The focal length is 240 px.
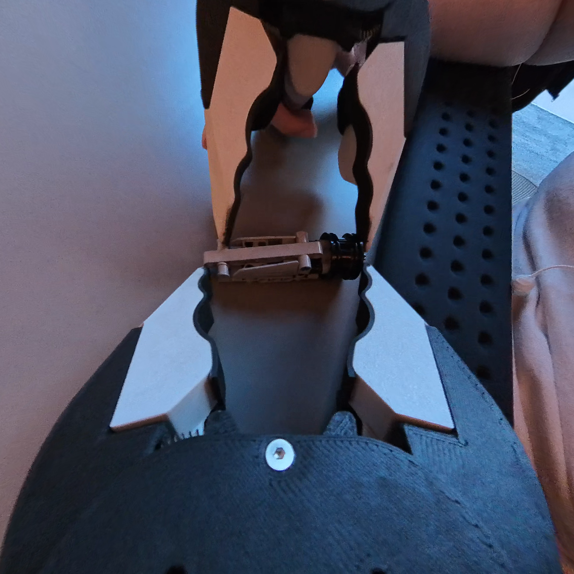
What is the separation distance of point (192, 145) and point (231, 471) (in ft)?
0.67

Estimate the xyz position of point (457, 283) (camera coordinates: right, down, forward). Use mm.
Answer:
(114, -2, 161)

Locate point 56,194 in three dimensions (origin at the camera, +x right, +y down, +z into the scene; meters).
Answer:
(-0.143, -0.057, 0.150)

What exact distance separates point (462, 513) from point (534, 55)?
42.2cm

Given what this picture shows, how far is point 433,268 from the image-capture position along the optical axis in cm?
16.2

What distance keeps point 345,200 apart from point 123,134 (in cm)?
17.0

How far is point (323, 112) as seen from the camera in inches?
8.66

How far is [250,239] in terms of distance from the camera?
0.490 feet

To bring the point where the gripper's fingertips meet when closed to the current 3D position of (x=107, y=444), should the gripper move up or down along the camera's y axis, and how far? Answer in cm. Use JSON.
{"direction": "down", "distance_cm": 5.1}

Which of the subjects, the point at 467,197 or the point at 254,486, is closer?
the point at 254,486

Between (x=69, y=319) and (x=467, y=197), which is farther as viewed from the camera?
(x=467, y=197)

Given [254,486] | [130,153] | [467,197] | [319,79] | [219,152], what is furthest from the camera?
[467,197]

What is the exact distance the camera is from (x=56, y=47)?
184 mm

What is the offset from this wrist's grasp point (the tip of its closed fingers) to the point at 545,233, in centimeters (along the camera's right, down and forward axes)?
(19.5, -2.6, 2.8)

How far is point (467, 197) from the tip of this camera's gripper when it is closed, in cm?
15.8

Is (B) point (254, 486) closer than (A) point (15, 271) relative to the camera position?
Yes

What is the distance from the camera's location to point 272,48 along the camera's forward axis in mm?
113

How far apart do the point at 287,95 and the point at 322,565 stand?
0.21 m

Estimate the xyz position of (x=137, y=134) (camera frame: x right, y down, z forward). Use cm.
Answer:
(-10.8, -11.0, 17.5)

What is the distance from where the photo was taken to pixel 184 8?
0.23 m

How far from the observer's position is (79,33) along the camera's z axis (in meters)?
0.19

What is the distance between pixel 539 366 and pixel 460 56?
0.969 ft

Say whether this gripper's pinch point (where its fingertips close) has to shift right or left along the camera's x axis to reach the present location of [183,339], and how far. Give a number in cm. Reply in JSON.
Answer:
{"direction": "left", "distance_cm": 3.5}

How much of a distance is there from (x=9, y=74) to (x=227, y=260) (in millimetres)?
212

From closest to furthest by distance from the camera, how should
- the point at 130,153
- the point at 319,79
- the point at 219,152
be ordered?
the point at 219,152
the point at 319,79
the point at 130,153

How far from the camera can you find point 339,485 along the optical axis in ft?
0.15

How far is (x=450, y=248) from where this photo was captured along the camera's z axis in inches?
6.69
